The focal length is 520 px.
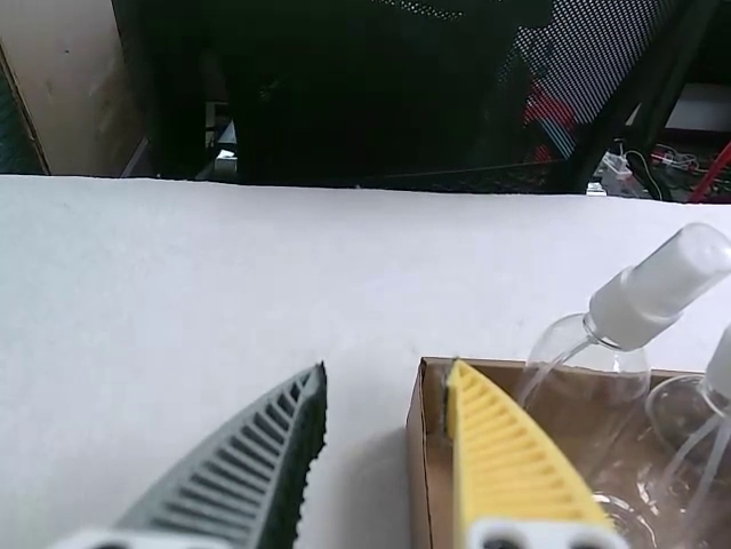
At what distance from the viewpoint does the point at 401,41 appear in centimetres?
49.6

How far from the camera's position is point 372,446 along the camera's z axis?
247 mm

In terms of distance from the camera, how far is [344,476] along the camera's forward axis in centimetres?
23.6

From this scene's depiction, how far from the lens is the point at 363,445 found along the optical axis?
0.810 ft

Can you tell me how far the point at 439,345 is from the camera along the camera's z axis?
0.961ft

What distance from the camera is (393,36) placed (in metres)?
0.49

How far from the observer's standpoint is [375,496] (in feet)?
0.76

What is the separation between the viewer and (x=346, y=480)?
234 mm
